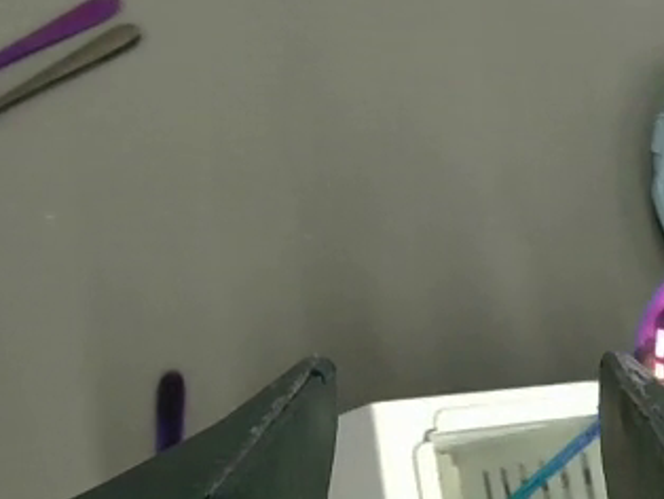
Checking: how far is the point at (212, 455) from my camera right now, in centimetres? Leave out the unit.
9.9

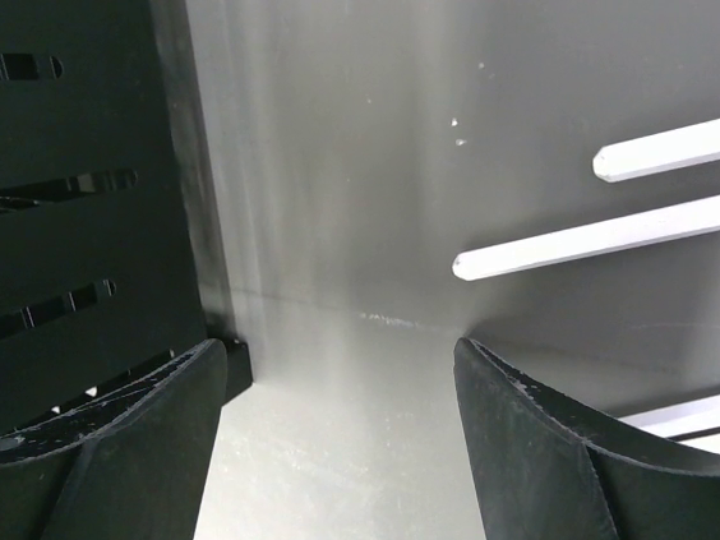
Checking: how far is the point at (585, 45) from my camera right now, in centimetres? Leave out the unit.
11.1

